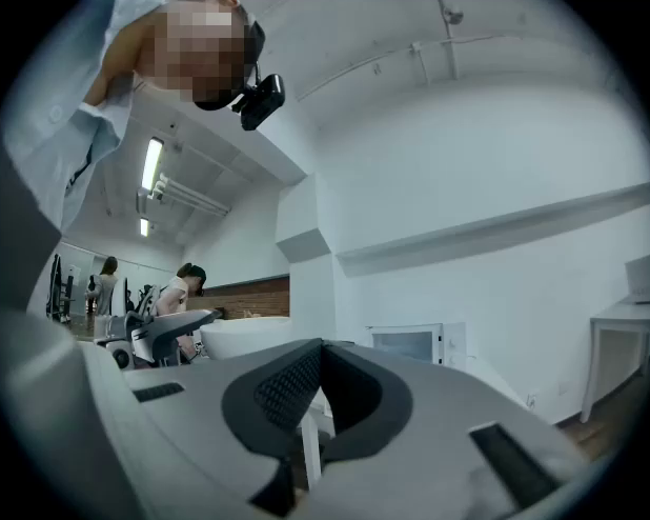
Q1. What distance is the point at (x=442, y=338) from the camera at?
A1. about 53.0 cm

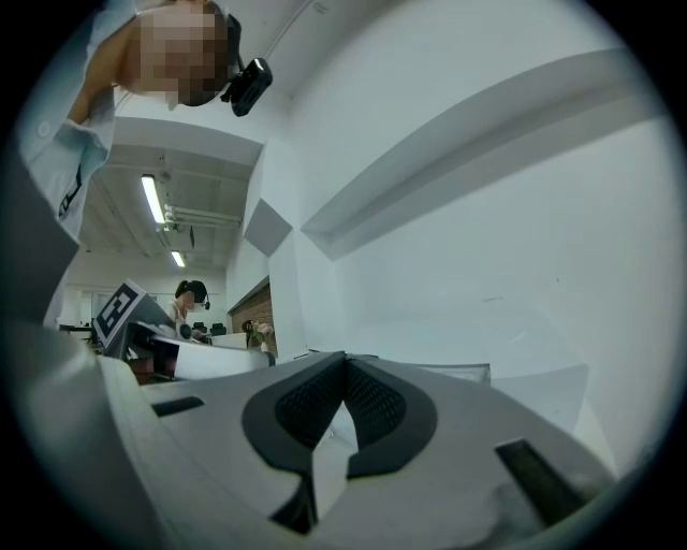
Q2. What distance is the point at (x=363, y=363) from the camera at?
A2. about 8.9 cm

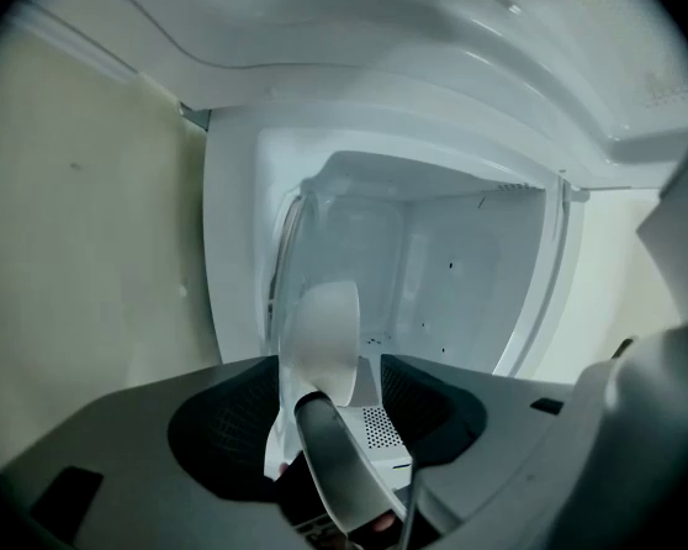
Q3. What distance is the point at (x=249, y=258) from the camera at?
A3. about 8.4 cm

